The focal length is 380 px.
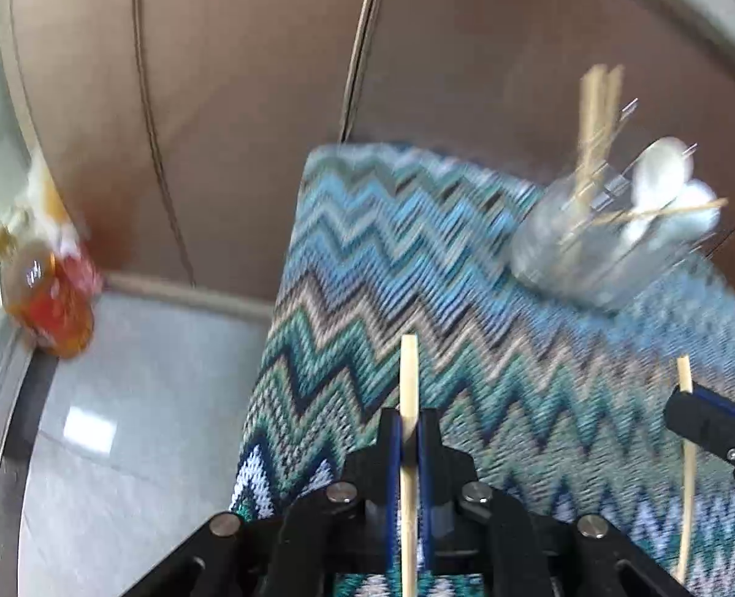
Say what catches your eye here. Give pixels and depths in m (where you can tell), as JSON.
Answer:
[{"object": "zigzag-patterned cloth", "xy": [354, 287], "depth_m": 0.279}, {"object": "clear holder", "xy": [593, 250]}, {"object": "wooden chopstick", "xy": [409, 373], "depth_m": 0.122}]

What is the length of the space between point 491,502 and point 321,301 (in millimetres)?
207

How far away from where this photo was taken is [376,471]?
0.285 ft

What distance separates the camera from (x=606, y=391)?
0.266 meters

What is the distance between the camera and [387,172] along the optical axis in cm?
36.9

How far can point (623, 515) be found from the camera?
0.672 ft

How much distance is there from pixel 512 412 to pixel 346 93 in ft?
1.118

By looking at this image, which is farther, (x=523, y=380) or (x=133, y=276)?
(x=133, y=276)

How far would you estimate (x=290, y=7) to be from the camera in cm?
27.5

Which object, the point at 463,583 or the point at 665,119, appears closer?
the point at 463,583

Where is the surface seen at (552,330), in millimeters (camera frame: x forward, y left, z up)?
(293, -157, -26)

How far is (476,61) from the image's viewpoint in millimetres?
301

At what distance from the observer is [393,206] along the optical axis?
0.342 meters

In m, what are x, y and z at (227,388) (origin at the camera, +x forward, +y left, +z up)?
(0.698, 0.282, -0.173)

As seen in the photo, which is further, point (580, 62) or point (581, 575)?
point (580, 62)

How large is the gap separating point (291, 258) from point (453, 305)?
13.1 cm

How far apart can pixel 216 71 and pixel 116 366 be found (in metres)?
0.639

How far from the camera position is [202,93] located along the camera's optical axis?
36.1 centimetres
